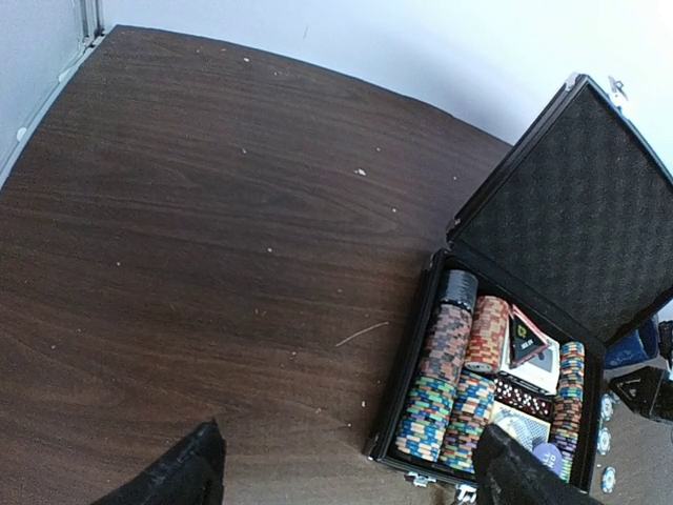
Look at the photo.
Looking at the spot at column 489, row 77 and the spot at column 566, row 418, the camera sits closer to the spot at column 566, row 418.
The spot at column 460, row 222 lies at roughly 32.6 cm from the camera.
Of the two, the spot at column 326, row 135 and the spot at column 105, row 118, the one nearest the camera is the spot at column 105, row 118.
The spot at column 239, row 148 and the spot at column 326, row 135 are 10.3 cm apart.
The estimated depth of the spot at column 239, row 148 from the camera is 33.2 cm.
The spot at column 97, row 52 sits 31.2 cm from the camera.
